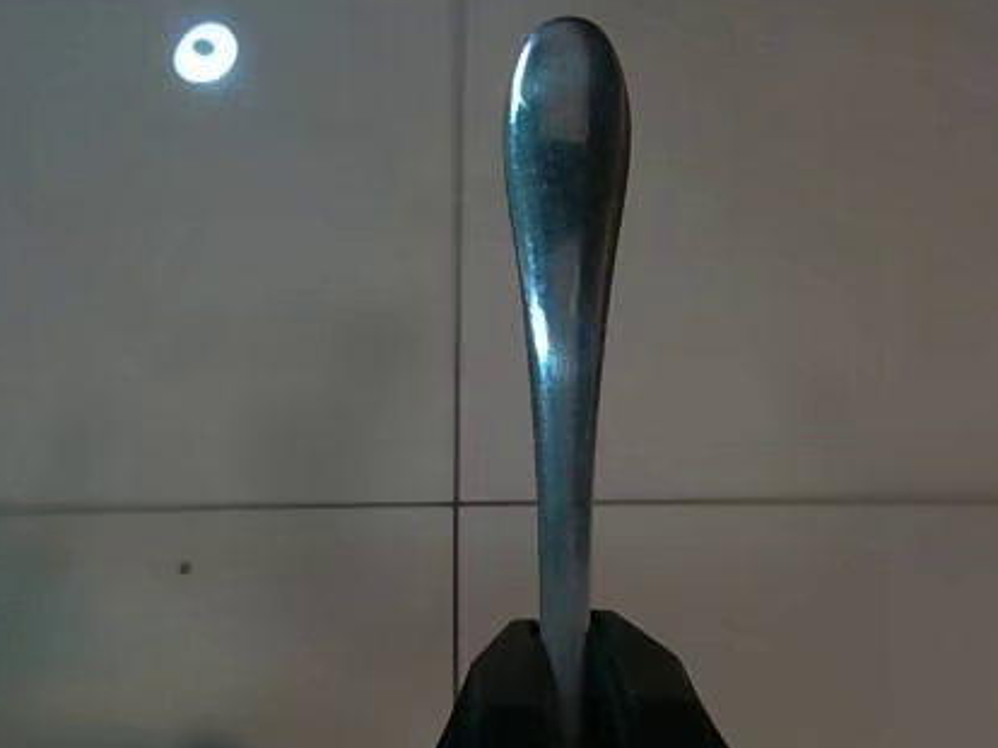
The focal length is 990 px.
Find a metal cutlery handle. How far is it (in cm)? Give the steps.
Position in the image: (562, 273)
Edges: (567, 18), (567, 700)
Span in the image = 700 - 18 = 682 px
Real span: about 7.3 cm
Depth = focal length * real span / span in the image = 990 * 7.3 / 682 = 10.6 cm
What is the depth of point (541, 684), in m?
0.087
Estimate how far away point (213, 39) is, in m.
0.895
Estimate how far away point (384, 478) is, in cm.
75.1
